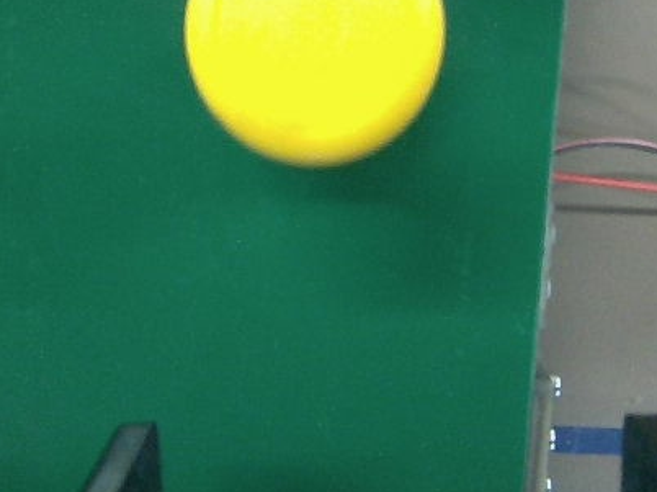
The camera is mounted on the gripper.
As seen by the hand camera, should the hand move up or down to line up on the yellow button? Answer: up
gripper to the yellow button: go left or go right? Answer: left
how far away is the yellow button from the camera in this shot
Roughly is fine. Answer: 14 centimetres
